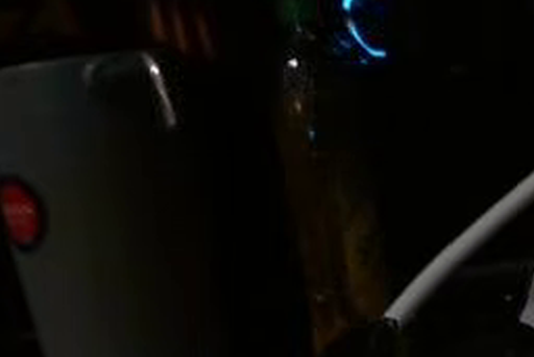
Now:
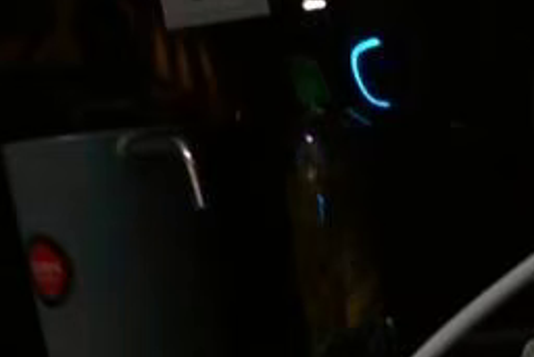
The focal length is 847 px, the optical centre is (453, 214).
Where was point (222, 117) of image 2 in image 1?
[202, 48]
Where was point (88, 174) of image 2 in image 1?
[55, 105]
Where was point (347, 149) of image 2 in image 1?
[334, 71]
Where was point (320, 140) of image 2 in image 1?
[306, 65]
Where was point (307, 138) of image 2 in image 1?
[292, 63]
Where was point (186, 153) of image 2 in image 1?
[154, 69]
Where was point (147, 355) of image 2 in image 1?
[131, 299]
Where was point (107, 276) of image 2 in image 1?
[83, 216]
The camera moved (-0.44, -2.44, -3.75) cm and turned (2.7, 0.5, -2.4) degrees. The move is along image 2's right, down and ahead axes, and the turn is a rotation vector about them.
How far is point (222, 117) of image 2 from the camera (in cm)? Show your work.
Match in image 1: (202, 48)
Lens distortion: small
With the camera's turn undone = (202, 48) rotated by (-2.7, -0.5, 2.4) degrees = (202, 78)
Parallax in y = 78 − 117 = -39 px
Pixels from centre = 78 − 214 = -136 px
Depth = (focal length × move down − pixels from centre × move ahead) ÷ parallax = (847 × (-2.44) − (-136) × (-3.75)) ÷ (-39) = (-2066.68 − 510) ÷ (-39) = -2576.68 ÷ (-39) = 66.1 cm
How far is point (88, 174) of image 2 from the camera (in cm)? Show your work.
Match in image 1: (55, 105)
Lens distortion: small
With the camera's turn undone = (55, 105) rotated by (-2.7, -0.5, 2.4) degrees = (52, 128)
Parallax in y = 128 − 174 = -46 px
Pixels from centre = 128 − 214 = -86 px
Depth = (focal length × move down − pixels from centre × move ahead) ÷ parallax = (847 × (-2.44) − (-86) × (-3.75)) ÷ (-46) = (-2066.68 − 322.5) ÷ (-46) = -2389.18 ÷ (-46) = 51.9 cm
